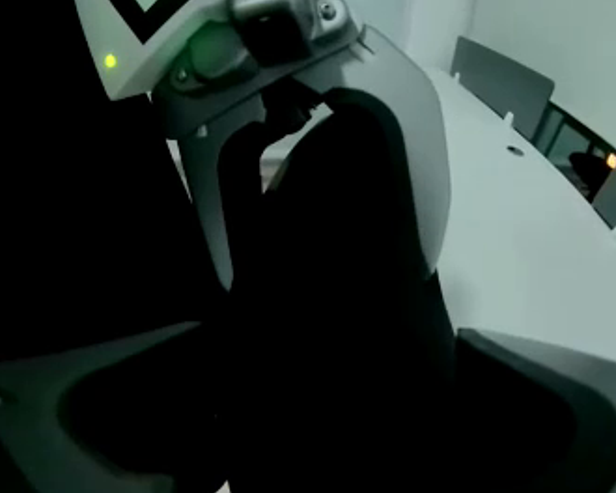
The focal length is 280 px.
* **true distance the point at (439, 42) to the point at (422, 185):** 75in
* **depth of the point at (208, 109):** 5in
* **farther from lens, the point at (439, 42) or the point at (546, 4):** The point at (439, 42)
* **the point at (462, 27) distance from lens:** 49in
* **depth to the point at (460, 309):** 19in
